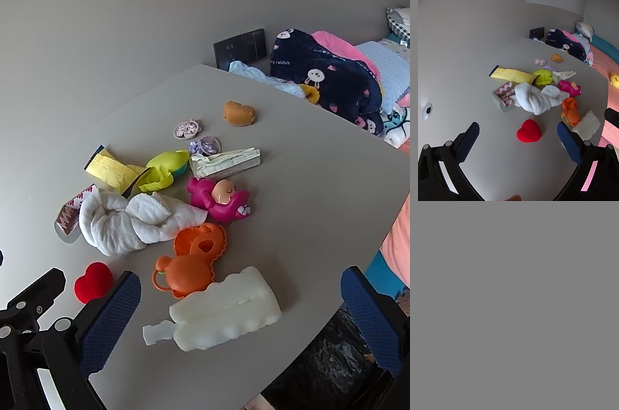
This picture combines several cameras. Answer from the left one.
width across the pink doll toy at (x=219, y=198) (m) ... 0.037
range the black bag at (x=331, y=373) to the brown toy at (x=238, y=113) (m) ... 0.845
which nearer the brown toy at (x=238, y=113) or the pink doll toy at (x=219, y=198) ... pink doll toy
